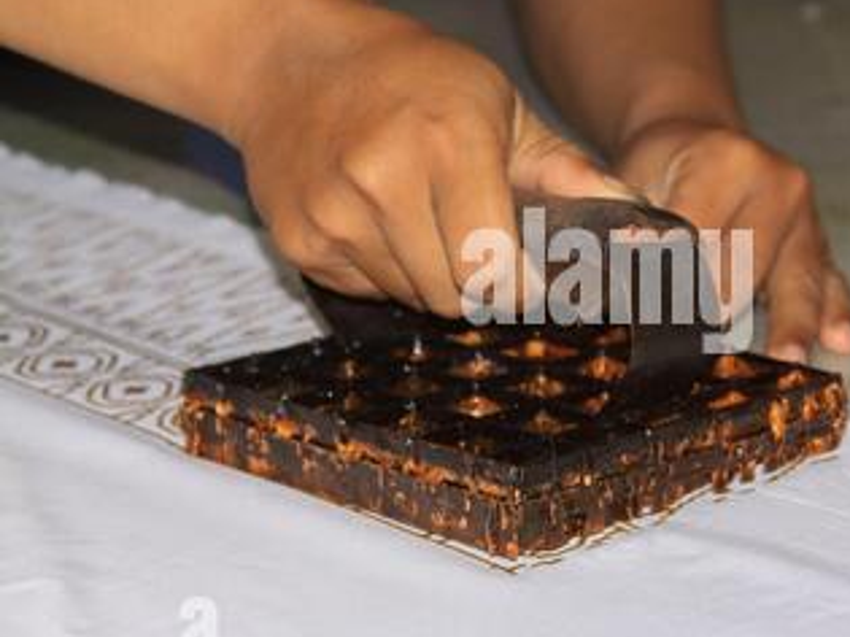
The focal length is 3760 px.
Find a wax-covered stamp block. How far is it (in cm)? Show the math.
Pixel: (505, 430)
Opposite edges: (182, 419), (840, 435)
Apparent span = √((840 - 182)² + (435 - 419)²) = 658 px
Physical span ≈ 20.5 cm
Depth = focal length · physical span / apparent span = 3760 · 20.5 / 658 = 117.1 cm
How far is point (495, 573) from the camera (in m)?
1.113
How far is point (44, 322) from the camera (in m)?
1.361
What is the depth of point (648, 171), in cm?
141.6
